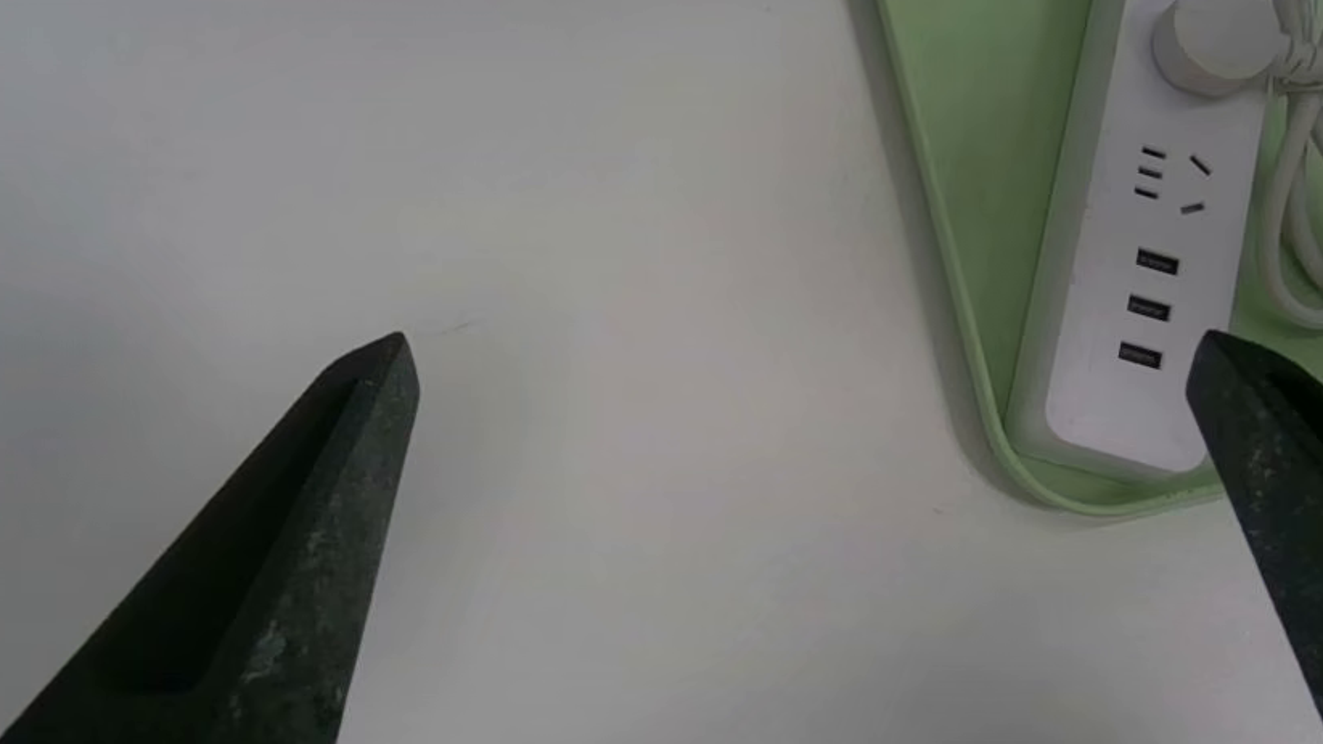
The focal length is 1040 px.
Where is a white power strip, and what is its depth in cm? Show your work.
Position in the image: (1143, 253)
Edges: (1068, 122), (1258, 160)
Size in pixels = √((1258 - 1068)² + (160 - 122)²) = 194 px
Real size ≈ 5.5 cm
Depth = focal length × real size / size in pixels = 1040 × 5.5 / 194 = 29.5 cm
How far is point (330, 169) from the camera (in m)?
0.313
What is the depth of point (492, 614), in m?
0.295
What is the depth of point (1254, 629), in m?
0.313
